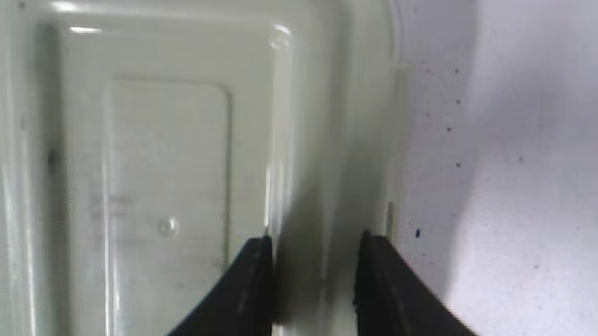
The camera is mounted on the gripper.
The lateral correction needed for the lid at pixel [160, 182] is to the left.
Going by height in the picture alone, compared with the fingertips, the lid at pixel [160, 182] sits higher.
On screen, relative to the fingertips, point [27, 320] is lower.
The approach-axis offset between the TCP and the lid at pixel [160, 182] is 1.5cm.
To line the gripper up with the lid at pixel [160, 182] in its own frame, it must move 1.6cm up.
